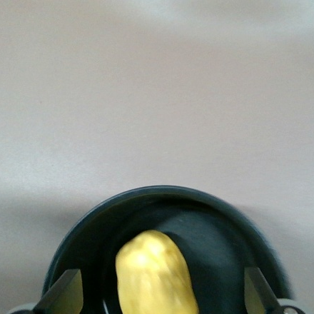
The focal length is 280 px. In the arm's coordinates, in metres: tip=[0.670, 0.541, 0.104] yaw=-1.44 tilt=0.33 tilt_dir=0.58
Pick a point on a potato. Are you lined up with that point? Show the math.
Potato: at (156, 287)
Going straight down, the gripper lands at: (178, 259)
Offset right in the picture ≈ -0.015 m
Offset up in the picture ≈ -0.019 m
Picture right, in the arm's axes = (cos(yaw), sin(yaw)) = (cos(-1.44), sin(-1.44)) = (0.130, -0.991)
Picture up, in the arm's axes = (-sin(yaw), cos(yaw)) = (0.991, 0.130)
Move = offset right × picture right + offset up × picture up = -0.015 × (0.130, -0.991) + (-0.019) × (0.991, 0.130) = (-0.021, 0.012) m
New position = tip + move = (0.670, 0.541) + (-0.021, 0.012) = (0.649, 0.553) m
Length of the move = √((-0.021)² + 0.012²) = 0.024 m
Lined up (within 0.02 m)? 0.024 ≥ 0.02, so no
